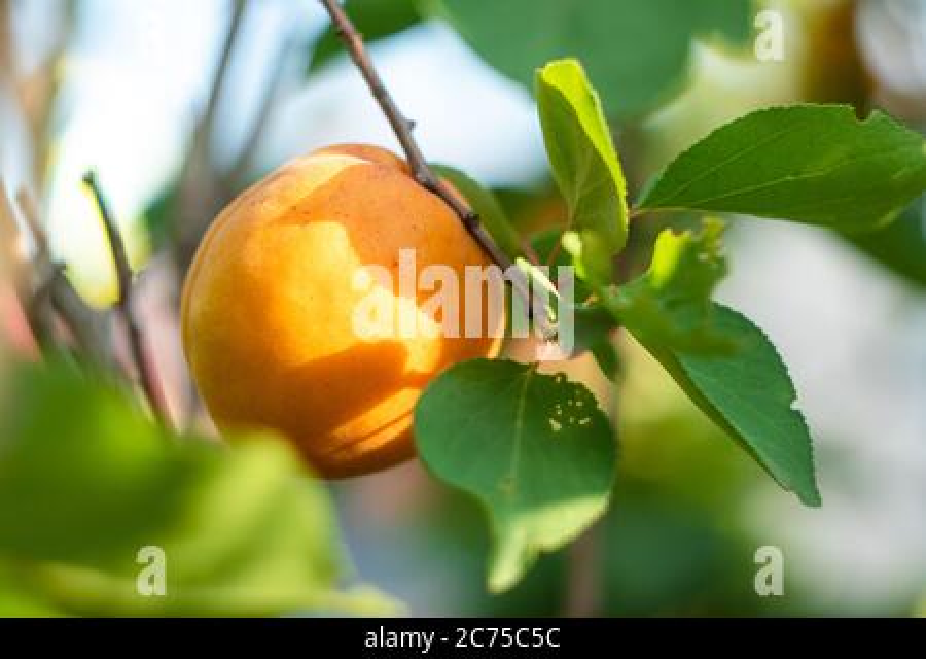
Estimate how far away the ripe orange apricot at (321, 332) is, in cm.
33.7
